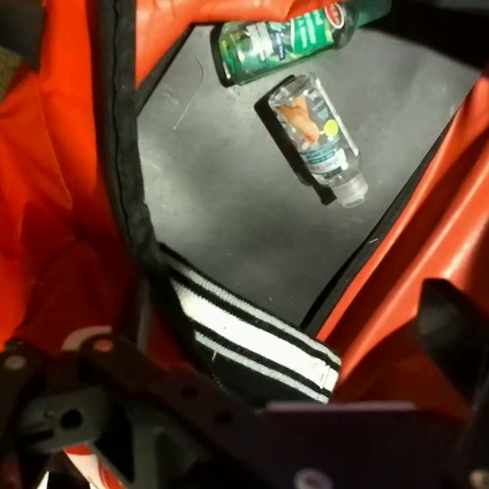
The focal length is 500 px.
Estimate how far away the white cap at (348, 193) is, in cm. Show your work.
Actual span ≈ 2.2 cm
Opposite edges: (338, 199), (366, 184)
Apparent span = √((366 − 338)² + (199 − 184)²) = 32 px
Depth = focal length × actual span ÷ apparent span = 500 × 2.2 ÷ 32 = 34.4 cm
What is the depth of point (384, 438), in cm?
8.9
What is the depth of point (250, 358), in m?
0.307
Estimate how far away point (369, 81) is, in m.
0.360
